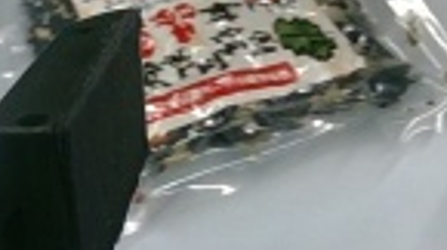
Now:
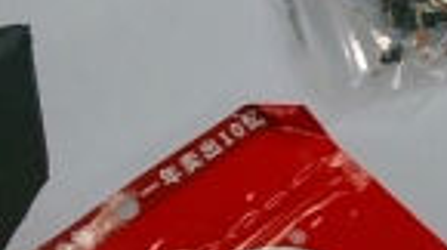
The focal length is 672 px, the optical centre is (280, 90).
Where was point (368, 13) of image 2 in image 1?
hidden
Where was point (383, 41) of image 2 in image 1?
hidden
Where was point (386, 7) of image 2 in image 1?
hidden
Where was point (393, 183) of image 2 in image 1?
out of view
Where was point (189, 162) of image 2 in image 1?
out of view
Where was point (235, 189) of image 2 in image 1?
out of view
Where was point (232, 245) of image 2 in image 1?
out of view
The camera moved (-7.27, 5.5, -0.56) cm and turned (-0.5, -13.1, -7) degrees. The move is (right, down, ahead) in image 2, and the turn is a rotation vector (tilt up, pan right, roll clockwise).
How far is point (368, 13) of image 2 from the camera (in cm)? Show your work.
In image 1: hidden, so can't triangulate
Depth ≈ 29.8 cm
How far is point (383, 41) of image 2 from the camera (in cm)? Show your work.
In image 1: hidden, so can't triangulate
Depth ≈ 28.9 cm
